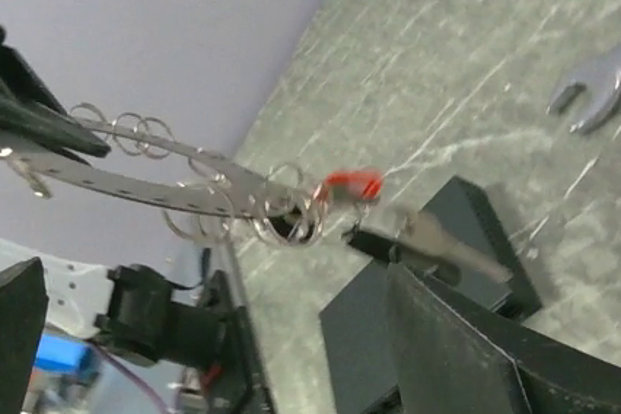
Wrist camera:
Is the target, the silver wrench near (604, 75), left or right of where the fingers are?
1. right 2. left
1
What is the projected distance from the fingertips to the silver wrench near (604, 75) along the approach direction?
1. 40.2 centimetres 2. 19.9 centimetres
2
